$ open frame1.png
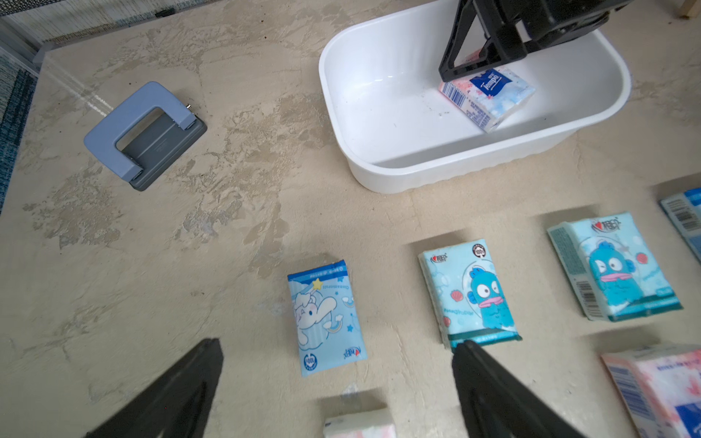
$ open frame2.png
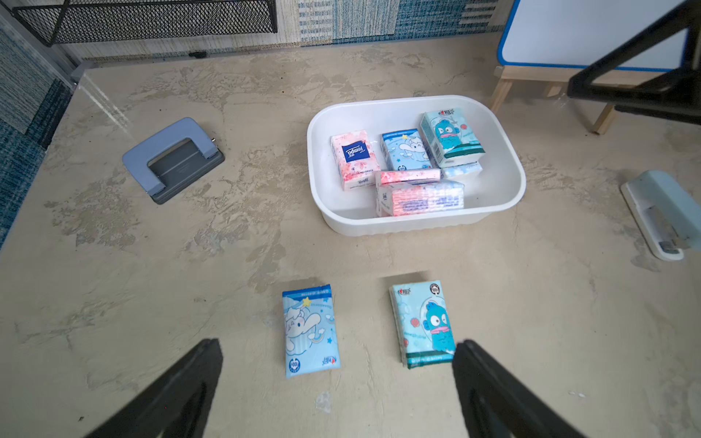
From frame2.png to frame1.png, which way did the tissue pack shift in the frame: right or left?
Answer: Right.
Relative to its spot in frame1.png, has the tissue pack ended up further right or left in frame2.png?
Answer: Left.
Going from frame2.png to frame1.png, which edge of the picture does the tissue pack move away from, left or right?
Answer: Left.
